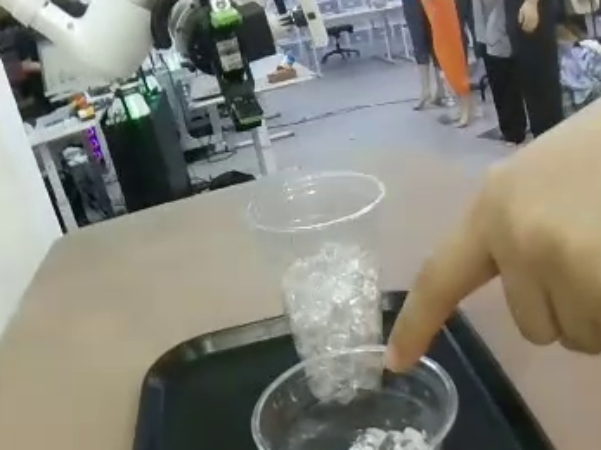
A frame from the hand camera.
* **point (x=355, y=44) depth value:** 221.4 inches
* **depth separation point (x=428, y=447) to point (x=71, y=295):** 18.2 inches
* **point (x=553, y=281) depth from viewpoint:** 7.5 inches
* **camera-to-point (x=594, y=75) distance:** 126.1 inches
